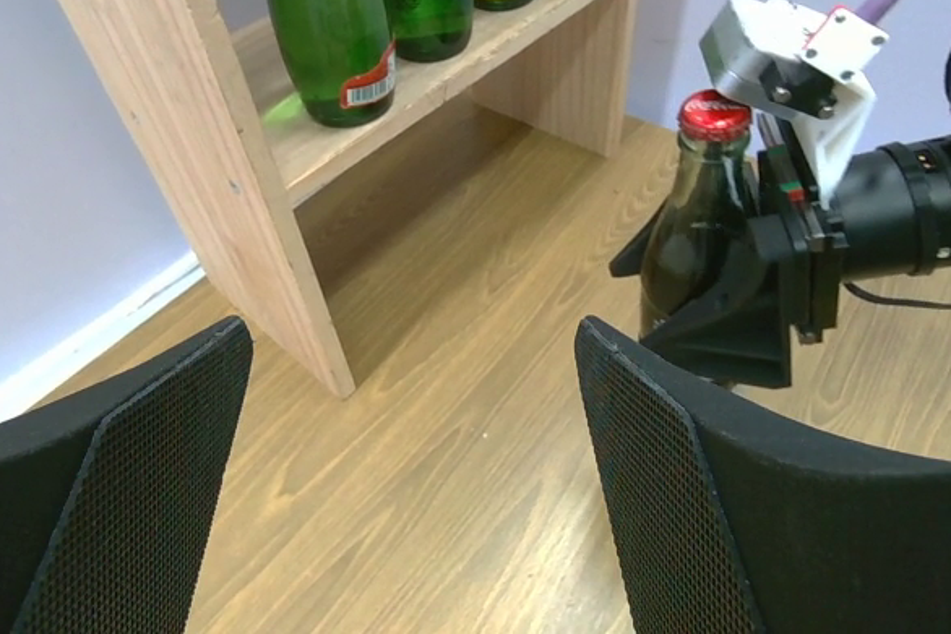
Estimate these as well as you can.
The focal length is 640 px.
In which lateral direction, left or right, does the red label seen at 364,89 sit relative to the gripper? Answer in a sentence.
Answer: To center on the red label seen at 364,89, the arm must translate left.
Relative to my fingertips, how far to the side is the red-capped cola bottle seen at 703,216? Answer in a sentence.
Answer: The lateral offset of the red-capped cola bottle seen at 703,216 from the gripper fingertips is 4.8 inches right.
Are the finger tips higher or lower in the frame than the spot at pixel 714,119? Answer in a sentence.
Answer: The finger tips are lower in the frame.
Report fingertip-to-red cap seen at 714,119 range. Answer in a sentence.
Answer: The straight-line distance between the gripper tips and the red cap seen at 714,119 is 6.4 inches.
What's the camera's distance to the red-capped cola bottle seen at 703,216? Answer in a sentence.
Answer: The camera sees the red-capped cola bottle seen at 703,216 at a depth of 10.8 inches.
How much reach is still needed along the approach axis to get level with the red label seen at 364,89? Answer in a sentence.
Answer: The remaining forward travel before the fingers are even with the red label seen at 364,89 is 9.3 inches.
